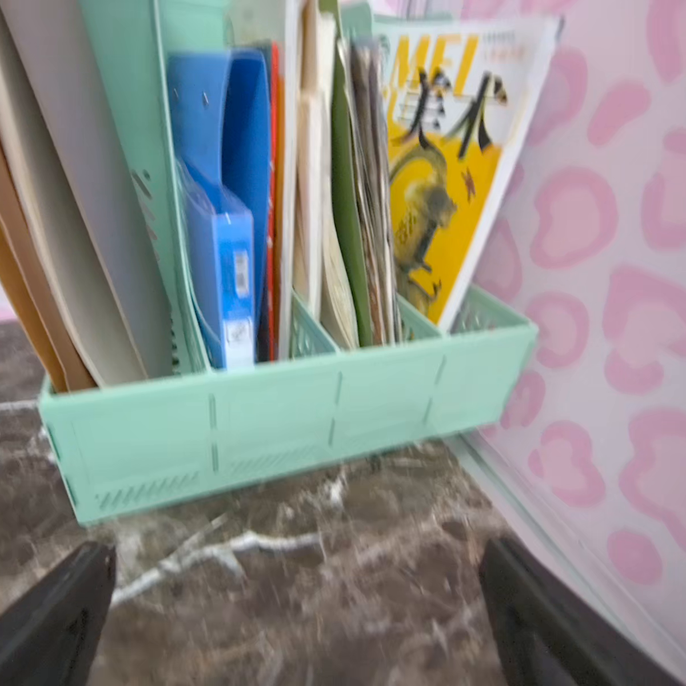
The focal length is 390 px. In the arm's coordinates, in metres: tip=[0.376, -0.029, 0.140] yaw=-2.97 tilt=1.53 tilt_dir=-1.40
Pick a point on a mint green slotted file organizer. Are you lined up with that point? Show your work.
Mint green slotted file organizer: at (281, 417)
Spot straight below the gripper: below the picture
Error right in the picture: about -0.006 m
Error up in the picture: about 0.131 m
Picture right, in the arm's axes = (cos(yaw), sin(yaw)) = (cos(-2.97), sin(-2.97)) = (-0.985, -0.171)
Picture up, in the arm's axes = (-sin(yaw), cos(yaw)) = (0.171, -0.985)
Move = error right * picture right + error up * picture up = -0.006 * (-0.985, -0.171) + 0.131 * (0.171, -0.985) = (0.028, -0.128) m
Goal = tip + move = (0.376, -0.029) + (0.028, -0.128) = (0.404, -0.157) m
Length of the move = sqrt(0.028^2 + (-0.128)^2) = 0.131 m
Lined up (within 0.02 m)? 0.131 >= 0.02, so no
